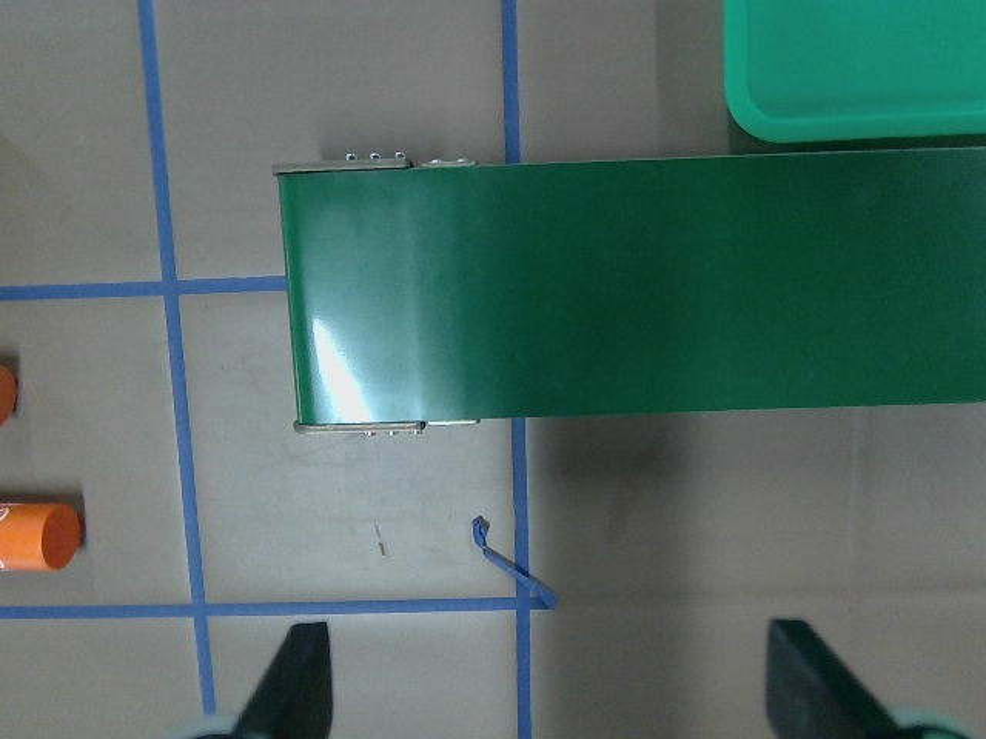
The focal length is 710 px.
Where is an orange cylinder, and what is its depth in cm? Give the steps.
Position in the image: (39, 531)
Opposite edges: (40, 504), (40, 570)
Size in pixels = 570 - 504 = 66 px
True size ≈ 4.4 cm
Depth = focal length · true size / size in pixels = 710 · 4.4 / 66 = 47.3 cm
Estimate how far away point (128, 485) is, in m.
0.515
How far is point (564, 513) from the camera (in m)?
0.514
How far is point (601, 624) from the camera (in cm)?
52.6
